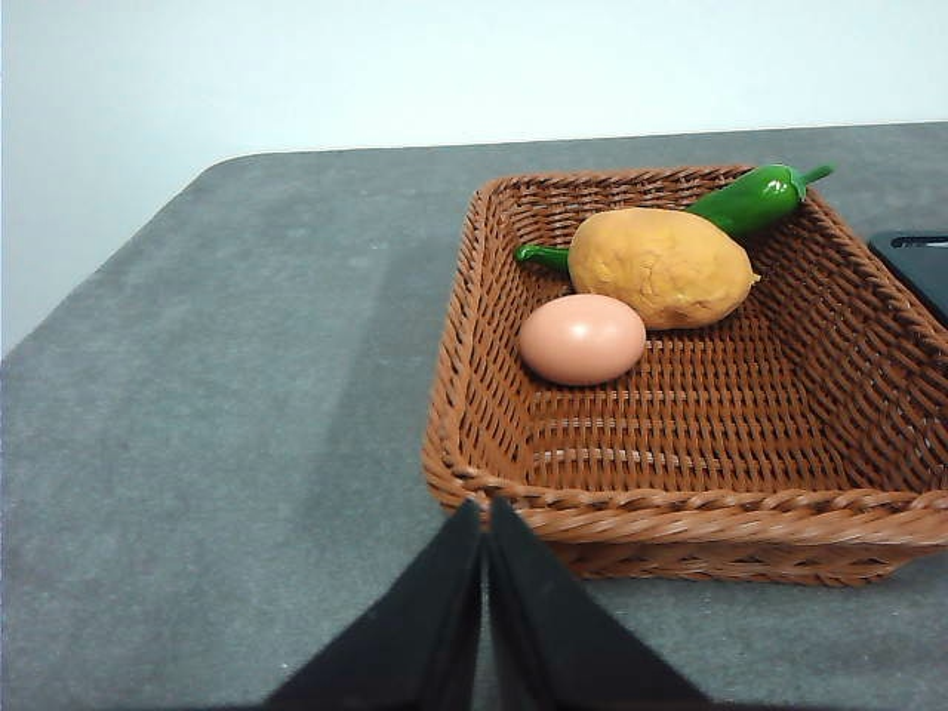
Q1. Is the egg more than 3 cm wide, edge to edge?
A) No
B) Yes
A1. B) Yes

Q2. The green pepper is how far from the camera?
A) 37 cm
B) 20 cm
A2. A) 37 cm

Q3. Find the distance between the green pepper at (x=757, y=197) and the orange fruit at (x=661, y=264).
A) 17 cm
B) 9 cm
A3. B) 9 cm

